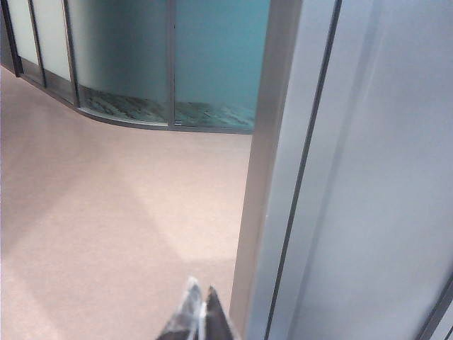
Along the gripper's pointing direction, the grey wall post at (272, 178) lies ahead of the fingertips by 6.8 in.
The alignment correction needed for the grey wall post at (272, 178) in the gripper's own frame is 1.7 in to the right and 2.3 in down.
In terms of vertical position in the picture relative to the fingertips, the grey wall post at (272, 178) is further up.
